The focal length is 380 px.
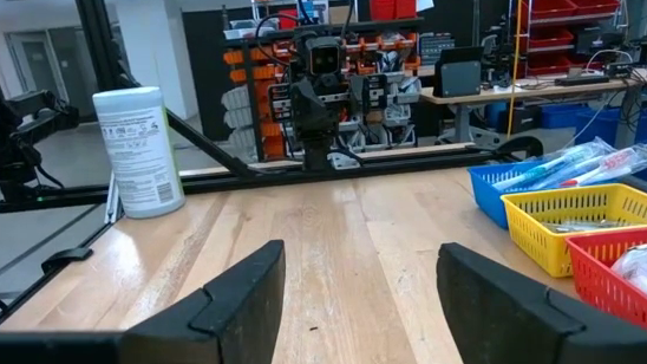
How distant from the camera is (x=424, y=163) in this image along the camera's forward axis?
749mm

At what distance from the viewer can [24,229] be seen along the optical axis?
8.682 feet

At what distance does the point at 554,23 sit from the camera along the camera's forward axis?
3.713 metres

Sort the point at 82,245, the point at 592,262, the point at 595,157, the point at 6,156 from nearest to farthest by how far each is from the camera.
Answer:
the point at 592,262
the point at 595,157
the point at 82,245
the point at 6,156

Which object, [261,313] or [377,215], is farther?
[377,215]

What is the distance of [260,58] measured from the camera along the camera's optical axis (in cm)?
258.5

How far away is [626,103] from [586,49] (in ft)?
3.961

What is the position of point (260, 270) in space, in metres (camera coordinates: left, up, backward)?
(0.014, -0.019, -0.084)

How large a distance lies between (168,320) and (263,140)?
2.727 metres

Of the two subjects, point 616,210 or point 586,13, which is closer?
point 616,210

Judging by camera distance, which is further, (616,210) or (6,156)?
(6,156)

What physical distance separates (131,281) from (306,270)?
211 millimetres

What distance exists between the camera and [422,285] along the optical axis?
39.6cm

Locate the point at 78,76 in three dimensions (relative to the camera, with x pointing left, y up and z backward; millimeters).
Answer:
(2907, 1252, -4510)

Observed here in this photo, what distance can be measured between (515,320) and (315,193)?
0.614 metres

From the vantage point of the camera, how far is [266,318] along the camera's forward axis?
0.083 metres

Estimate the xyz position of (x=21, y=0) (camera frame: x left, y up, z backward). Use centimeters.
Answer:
(335.5, 201.4, -424.0)

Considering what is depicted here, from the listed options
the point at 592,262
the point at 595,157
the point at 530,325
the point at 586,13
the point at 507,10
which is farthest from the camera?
the point at 507,10

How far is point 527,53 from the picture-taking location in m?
3.545

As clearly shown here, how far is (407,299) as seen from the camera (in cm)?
37.7

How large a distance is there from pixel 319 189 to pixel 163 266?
30.8cm

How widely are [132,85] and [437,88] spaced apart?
1879 mm

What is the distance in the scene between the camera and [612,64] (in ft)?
7.935
